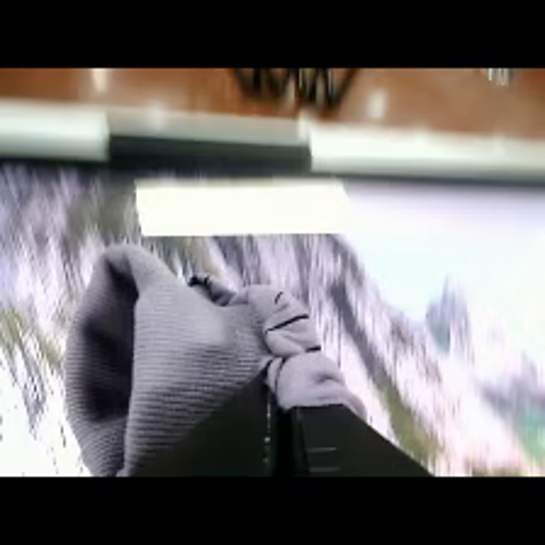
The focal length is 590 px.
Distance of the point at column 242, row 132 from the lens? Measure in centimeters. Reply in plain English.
The point at column 242, row 132 is at a depth of 76.1 centimeters.
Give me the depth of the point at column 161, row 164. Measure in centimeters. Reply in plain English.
The z-distance from the camera to the point at column 161, row 164 is 68.2 centimeters.
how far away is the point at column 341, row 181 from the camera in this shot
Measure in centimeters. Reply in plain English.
The point at column 341, row 181 sits 75.2 centimeters from the camera.
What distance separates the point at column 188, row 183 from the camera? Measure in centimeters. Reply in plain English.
The distance from the camera to the point at column 188, row 183 is 67.3 centimeters.
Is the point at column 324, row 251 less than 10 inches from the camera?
no
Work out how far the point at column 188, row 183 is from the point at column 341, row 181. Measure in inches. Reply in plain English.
The segment joining the point at column 188, row 183 and the point at column 341, row 181 has a length of 8.1 inches.
